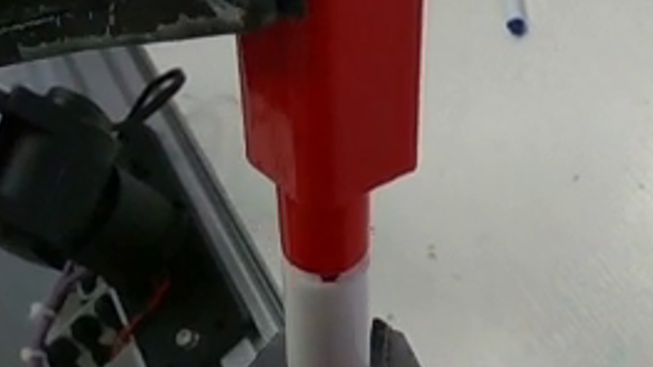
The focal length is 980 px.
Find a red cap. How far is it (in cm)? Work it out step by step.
Position in the image: (331, 78)
Edges: (244, 99), (418, 106)
Apparent size = sqrt((418 - 244)^2 + (106 - 99)^2) = 174 px
Physical size ≈ 1.6 cm
Depth = focal length * physical size / apparent size = 980 * 1.6 / 174 = 9.0 cm
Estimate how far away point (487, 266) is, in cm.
49.5
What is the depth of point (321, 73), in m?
0.083
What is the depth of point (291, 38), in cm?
8.2
